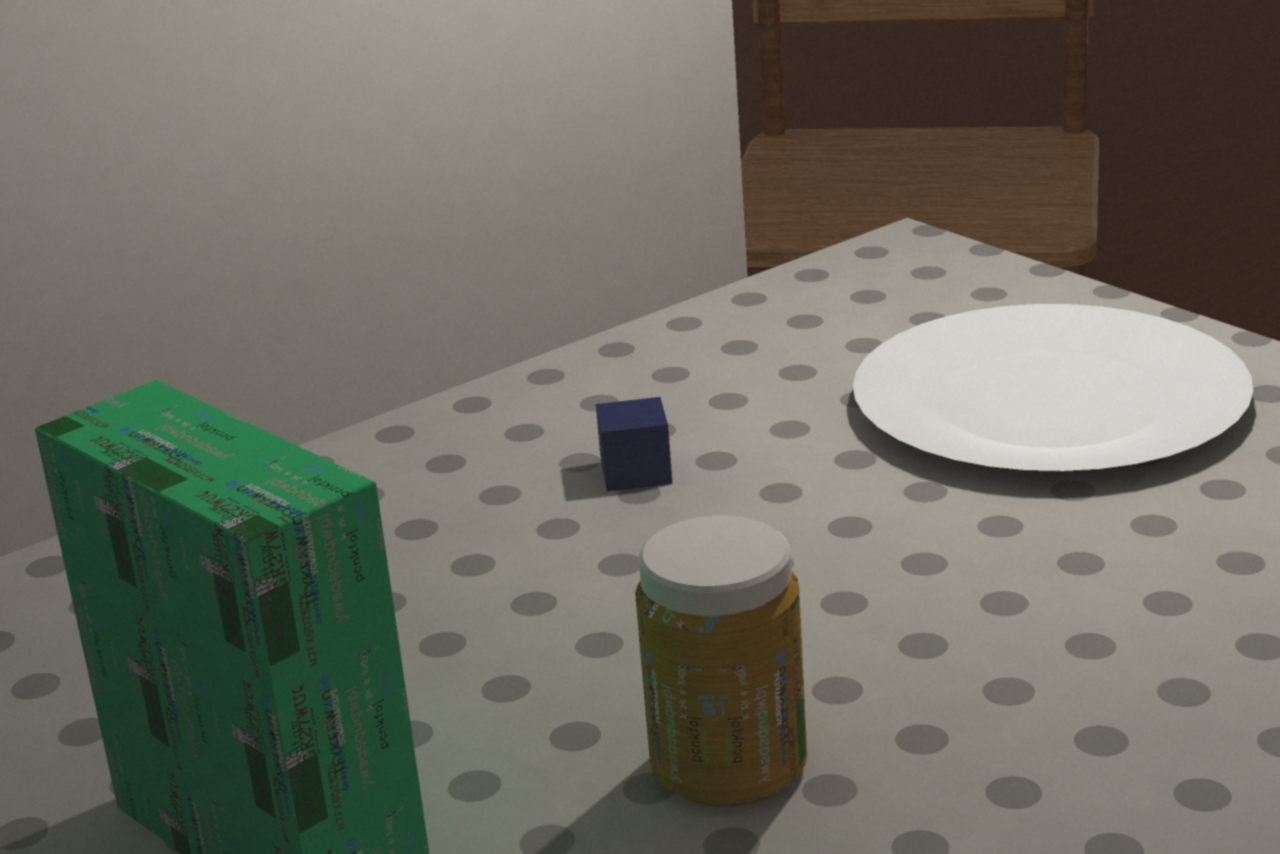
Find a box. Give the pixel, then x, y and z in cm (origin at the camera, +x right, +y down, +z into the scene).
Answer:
(234, 630), at (-15.8, 7.9, 84.2)

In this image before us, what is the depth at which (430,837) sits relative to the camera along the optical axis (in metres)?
0.961

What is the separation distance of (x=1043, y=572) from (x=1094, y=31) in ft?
12.355

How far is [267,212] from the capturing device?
4.944 ft

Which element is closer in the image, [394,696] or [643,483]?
[394,696]

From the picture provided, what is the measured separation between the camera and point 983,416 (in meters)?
1.289

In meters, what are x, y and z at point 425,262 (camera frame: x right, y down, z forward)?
(-0.159, -0.122, 1.603)

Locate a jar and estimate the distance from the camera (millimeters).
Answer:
[721, 660], 925 millimeters

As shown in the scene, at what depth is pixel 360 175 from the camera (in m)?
1.545

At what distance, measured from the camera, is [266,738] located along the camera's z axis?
2.809 ft

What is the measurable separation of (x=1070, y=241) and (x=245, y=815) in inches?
65.11

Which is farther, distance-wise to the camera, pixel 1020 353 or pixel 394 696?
pixel 1020 353

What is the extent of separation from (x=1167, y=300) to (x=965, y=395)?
2.143 metres

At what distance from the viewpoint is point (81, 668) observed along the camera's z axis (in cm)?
111.4

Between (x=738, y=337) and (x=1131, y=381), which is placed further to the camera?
(x=738, y=337)

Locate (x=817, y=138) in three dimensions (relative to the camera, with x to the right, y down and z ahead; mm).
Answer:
(226, -368, 2758)

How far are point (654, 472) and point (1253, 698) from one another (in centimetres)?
37.7

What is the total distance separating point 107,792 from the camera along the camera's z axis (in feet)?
3.317

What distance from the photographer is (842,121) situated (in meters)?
4.268
